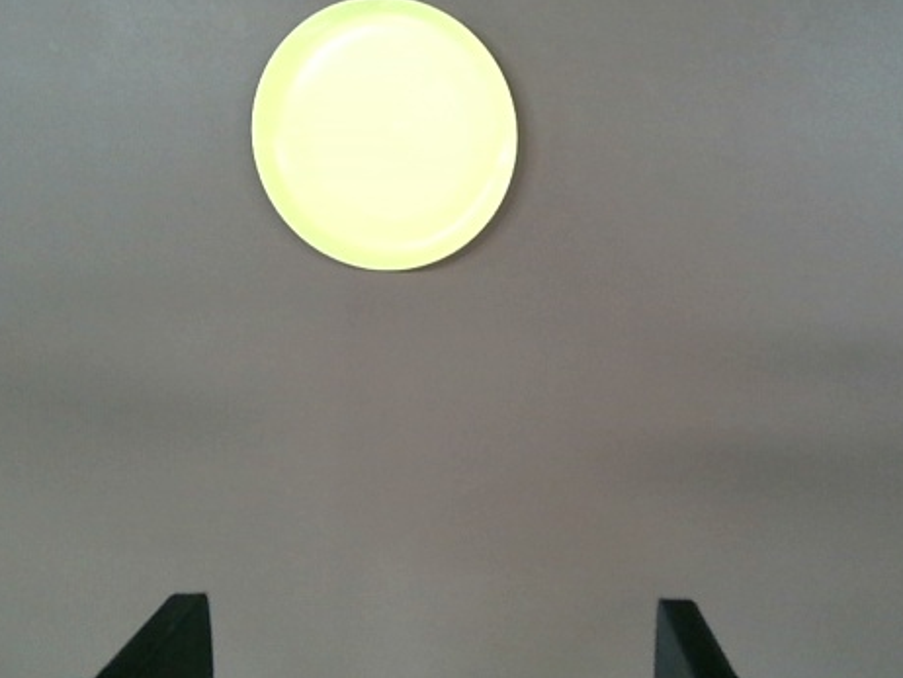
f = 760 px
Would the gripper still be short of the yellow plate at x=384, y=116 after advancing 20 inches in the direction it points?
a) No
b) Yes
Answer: a
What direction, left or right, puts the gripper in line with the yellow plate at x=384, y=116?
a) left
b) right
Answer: a
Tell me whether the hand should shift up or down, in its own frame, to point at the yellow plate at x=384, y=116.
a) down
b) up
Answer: b
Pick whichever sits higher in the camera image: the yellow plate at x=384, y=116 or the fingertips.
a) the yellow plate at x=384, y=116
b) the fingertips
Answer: a
